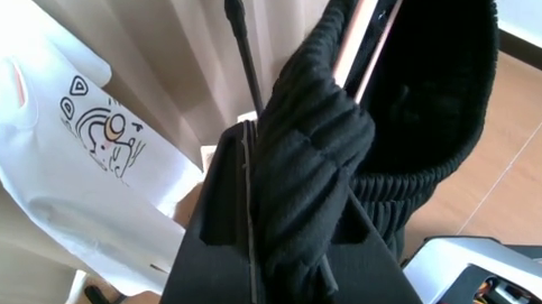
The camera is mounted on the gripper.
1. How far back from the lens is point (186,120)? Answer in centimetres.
Depth: 114.3 cm.
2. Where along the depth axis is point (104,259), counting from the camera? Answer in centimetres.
Its depth is about 38.4 cm.
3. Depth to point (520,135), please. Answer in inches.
52.4 in, roughly.
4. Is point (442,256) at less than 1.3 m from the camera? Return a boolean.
true
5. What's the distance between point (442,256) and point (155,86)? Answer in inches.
Close to 33.7 in.
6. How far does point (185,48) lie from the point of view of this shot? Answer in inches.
36.7 in.
